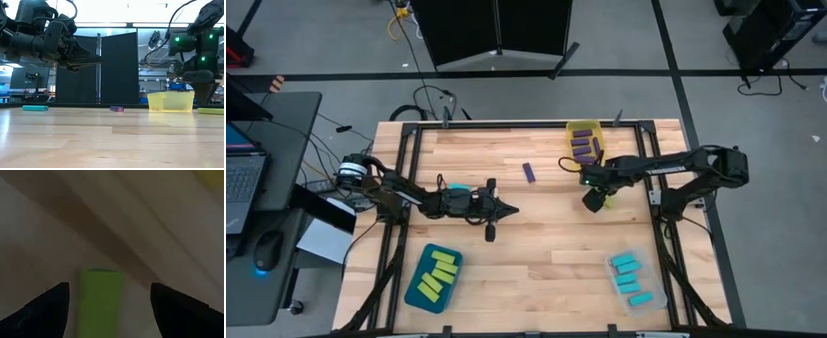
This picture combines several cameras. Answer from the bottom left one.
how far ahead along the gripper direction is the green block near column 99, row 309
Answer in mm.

16

